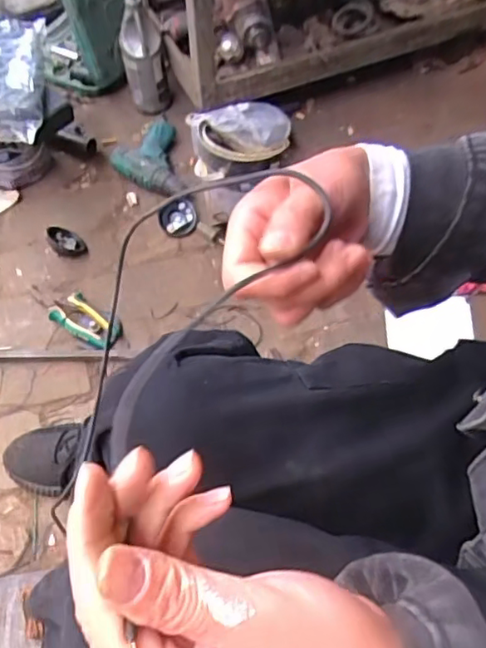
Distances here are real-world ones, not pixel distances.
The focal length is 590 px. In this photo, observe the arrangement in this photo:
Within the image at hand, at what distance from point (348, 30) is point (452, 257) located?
1.032 meters

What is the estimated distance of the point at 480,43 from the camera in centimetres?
147.9

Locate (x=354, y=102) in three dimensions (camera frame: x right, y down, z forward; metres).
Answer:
(0.243, -0.484, 1.305)

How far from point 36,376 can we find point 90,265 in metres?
0.218

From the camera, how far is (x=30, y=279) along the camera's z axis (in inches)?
39.46

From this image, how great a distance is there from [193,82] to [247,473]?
0.921 metres

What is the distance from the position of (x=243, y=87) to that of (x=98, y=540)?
3.604 feet

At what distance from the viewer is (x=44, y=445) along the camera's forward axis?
79.7cm

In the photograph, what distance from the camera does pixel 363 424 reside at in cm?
41.2

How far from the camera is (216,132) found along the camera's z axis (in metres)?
1.075

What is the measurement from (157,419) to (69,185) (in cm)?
83.3

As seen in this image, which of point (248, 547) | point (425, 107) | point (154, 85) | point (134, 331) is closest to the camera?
point (248, 547)

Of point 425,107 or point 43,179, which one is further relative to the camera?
point 425,107

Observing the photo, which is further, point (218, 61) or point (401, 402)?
point (218, 61)

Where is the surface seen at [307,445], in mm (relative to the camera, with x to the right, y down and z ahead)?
(43, 81, 398)

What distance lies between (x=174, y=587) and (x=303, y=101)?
121.8 centimetres

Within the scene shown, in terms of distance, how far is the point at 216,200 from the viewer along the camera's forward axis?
109.3cm

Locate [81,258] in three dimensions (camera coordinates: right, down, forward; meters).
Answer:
(-0.279, -0.113, 1.018)

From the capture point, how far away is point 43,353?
0.930 m

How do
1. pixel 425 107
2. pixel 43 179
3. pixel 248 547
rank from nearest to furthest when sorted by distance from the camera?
pixel 248 547, pixel 43 179, pixel 425 107

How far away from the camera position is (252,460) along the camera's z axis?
1.274ft

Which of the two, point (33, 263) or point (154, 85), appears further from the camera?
point (154, 85)

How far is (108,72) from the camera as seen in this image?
121.7 cm
